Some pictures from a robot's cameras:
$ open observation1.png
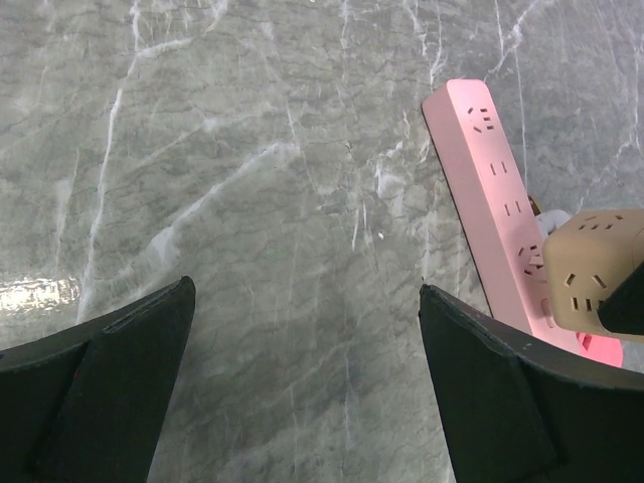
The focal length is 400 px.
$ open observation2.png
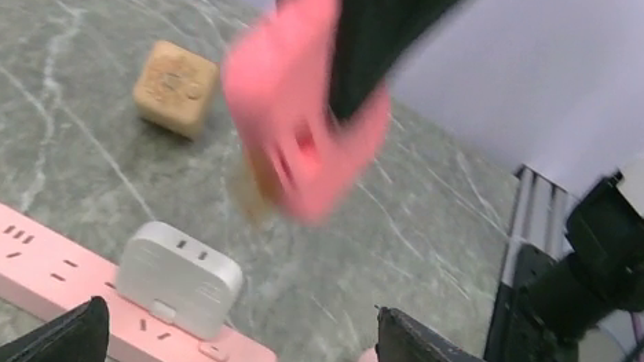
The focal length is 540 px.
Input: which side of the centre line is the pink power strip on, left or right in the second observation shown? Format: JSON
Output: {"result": "left"}
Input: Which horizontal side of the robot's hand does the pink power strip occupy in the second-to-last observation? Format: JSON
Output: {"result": "right"}
